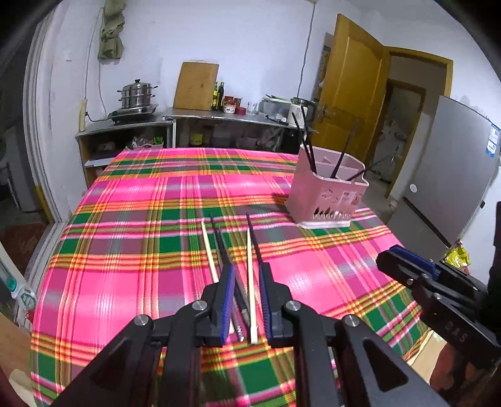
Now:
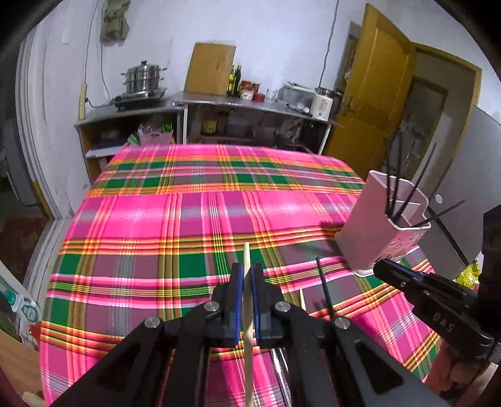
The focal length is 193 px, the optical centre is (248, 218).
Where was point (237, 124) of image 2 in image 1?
[222, 136]
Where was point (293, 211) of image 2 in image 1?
[251, 186]
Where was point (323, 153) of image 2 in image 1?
hidden
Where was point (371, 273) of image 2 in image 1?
[317, 226]
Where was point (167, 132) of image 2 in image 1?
[158, 144]
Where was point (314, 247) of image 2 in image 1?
[264, 207]
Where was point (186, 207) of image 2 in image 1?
[170, 185]
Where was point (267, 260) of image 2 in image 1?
[225, 213]
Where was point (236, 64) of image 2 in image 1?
[220, 80]
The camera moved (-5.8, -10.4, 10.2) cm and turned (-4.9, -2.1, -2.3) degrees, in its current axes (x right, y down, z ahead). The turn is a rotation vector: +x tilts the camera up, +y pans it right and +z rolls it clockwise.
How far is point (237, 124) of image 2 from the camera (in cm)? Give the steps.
Same point in image 1: (222, 136)
Lens distortion: too large to triangulate
Estimated depth: about 140.3 cm
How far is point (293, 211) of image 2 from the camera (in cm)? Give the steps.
Same point in image 1: (251, 186)
Lens distortion: small
Without the rotation = (251, 186) rotated by (4.9, 2.1, 2.3) degrees = (260, 169)
Disparity in y = 169 - 211 = -42 px
Pixels from centre = 169 - 218 = -49 px
Depth = (focal length * move down - pixels from centre * move ahead) / disparity = (193 * (-10.4) - (-49) * 10.2) / (-42) = (-2007.2 - (-499.8)) / (-42) = -1507.4 / (-42) = 35.9 cm
